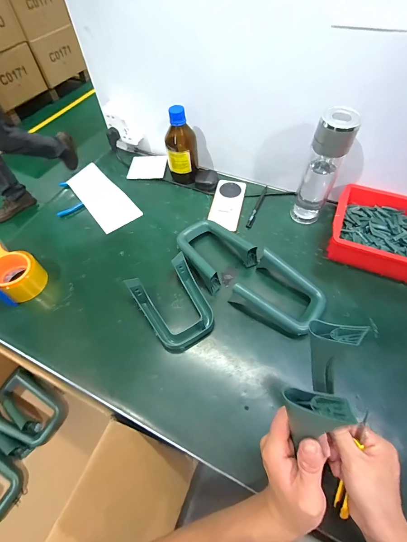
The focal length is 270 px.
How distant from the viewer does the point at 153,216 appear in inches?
26.87

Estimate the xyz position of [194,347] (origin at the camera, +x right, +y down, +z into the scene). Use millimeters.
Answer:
(-17, 140, 488)

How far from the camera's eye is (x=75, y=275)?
0.59 meters

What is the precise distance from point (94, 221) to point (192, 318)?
0.37m

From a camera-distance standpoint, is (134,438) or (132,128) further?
(132,128)

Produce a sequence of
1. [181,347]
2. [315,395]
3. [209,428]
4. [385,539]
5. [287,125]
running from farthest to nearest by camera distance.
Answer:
[287,125]
[181,347]
[209,428]
[385,539]
[315,395]

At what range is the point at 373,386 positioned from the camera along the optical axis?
45.3 cm

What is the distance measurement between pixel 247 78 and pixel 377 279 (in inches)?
19.73

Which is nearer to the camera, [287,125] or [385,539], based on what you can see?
[385,539]

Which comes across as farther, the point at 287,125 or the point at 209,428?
the point at 287,125

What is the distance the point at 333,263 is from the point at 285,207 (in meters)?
0.18

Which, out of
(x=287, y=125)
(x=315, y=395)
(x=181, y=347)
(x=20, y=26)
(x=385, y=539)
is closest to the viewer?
(x=315, y=395)

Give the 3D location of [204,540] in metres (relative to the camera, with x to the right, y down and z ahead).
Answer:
(0.001, 0.289, 0.287)

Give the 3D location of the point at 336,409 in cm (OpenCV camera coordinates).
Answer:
(11.8, 12.4, 23.8)

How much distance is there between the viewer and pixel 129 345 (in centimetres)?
50.3

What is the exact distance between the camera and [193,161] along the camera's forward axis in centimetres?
69.5

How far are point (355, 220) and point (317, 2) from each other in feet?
1.32

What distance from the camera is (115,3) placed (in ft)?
1.74

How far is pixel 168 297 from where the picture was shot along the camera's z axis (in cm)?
55.4

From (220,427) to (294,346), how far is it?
0.19 meters

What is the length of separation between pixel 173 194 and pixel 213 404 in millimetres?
519

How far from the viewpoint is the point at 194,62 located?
0.57 m

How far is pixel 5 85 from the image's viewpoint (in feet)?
6.75
